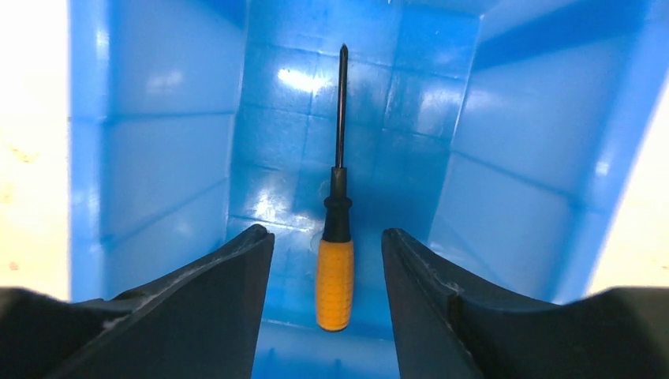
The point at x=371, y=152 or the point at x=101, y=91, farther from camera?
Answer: The point at x=371, y=152
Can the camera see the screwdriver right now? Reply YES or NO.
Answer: YES
